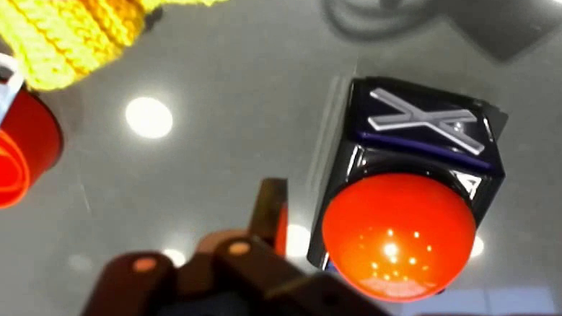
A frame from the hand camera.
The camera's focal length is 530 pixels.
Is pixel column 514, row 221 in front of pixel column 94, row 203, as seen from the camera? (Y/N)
Y.
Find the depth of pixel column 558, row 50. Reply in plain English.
That's 31.2 cm.
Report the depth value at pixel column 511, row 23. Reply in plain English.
Around 30.9 cm.
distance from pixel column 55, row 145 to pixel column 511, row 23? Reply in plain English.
33.7 cm
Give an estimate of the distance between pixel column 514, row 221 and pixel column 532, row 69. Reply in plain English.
My estimate is 12.9 cm.
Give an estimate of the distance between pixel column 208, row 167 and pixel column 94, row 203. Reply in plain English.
About 11.3 cm.
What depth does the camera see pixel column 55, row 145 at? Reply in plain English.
Estimated at 42.1 cm.
